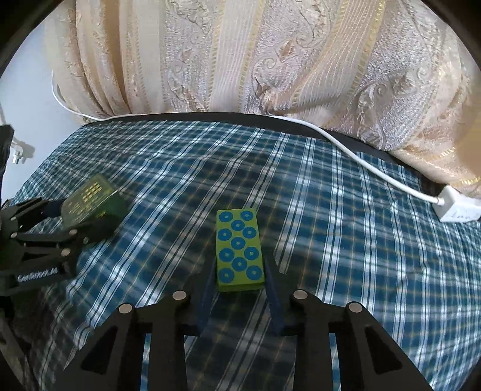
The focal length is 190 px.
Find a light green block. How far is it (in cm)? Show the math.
Position in the image: (239, 251)
Endpoints: (216, 251), (261, 248)
Size in pixels = √((261 − 216)² + (251 − 248)²) = 45 px
Actual size ≈ 2.9 cm
Distance from the camera = focal length × actual size ÷ size in pixels = 190 × 2.9 ÷ 45 = 12.2 cm
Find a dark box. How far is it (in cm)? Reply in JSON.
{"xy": [90, 198], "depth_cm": 13.4}
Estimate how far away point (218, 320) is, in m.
0.106
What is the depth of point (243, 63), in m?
0.212
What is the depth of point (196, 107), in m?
0.318
